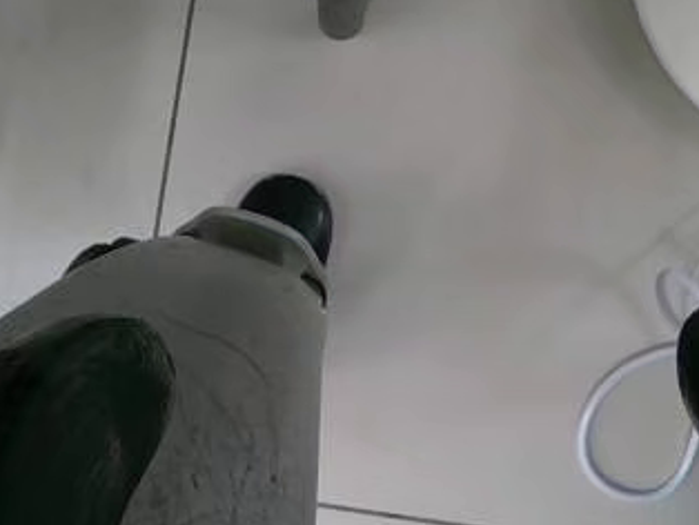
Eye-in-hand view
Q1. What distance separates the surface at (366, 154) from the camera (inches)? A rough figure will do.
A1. About 23in.

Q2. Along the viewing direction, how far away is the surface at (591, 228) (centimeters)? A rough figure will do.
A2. About 61cm.

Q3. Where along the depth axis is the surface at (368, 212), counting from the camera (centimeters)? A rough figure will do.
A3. About 60cm.

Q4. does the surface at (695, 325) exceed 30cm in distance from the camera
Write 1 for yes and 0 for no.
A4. 0

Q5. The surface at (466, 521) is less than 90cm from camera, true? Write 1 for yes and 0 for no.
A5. 1

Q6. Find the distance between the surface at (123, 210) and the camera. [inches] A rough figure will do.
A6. About 23in.

